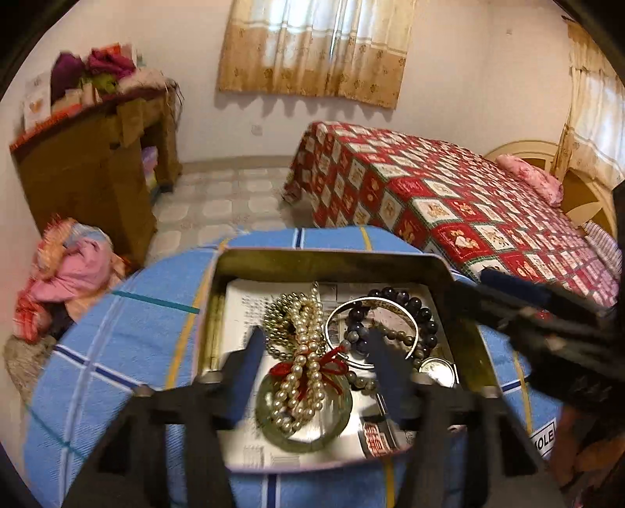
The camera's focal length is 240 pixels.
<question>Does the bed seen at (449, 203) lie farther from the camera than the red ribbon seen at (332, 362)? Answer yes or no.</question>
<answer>Yes.</answer>
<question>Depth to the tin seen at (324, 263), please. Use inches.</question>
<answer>It's roughly 7.9 in from the lens.</answer>
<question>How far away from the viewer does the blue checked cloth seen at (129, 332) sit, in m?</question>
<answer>It's roughly 0.152 m from the lens.</answer>
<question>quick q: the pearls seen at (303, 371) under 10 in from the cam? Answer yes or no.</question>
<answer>Yes.</answer>
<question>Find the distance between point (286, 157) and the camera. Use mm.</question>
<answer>It's 1926 mm away.</answer>
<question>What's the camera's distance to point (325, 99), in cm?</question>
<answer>Roughly 163.6 cm from the viewpoint.</answer>
